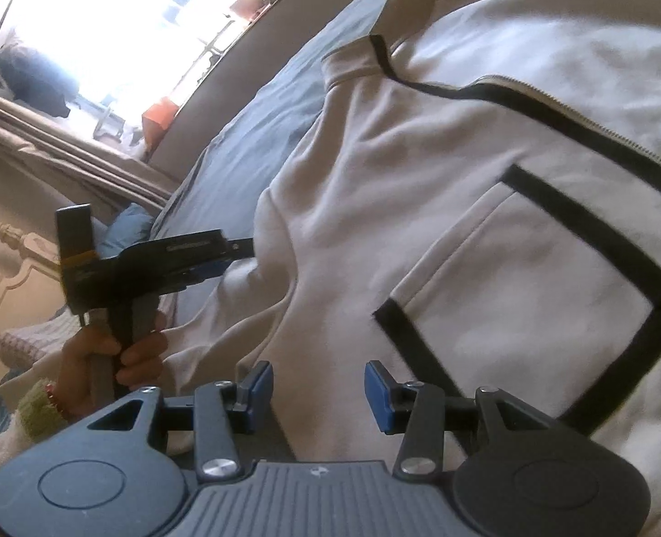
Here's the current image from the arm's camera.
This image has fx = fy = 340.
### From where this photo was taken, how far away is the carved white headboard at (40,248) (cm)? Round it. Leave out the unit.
116

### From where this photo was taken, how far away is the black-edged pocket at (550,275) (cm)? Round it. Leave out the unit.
14

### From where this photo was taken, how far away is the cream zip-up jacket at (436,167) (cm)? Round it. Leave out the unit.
23

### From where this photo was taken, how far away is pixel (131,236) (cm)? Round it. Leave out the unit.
104

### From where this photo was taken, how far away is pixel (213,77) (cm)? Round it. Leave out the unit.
132

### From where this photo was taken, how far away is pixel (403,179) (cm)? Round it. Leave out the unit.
24

